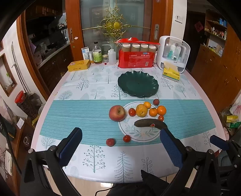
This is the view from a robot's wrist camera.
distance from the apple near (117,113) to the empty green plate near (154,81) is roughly 34.4 centimeters
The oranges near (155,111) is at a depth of 38.2 centimeters.
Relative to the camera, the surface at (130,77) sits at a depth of 58.5 centimeters.
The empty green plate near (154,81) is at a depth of 54.7 centimeters.
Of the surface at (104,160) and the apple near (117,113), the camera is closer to the surface at (104,160).
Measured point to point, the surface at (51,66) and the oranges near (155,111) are 173.3 centimeters apart.
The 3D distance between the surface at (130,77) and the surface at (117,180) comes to 55.8 centimeters.
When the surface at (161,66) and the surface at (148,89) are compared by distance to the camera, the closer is the surface at (148,89).
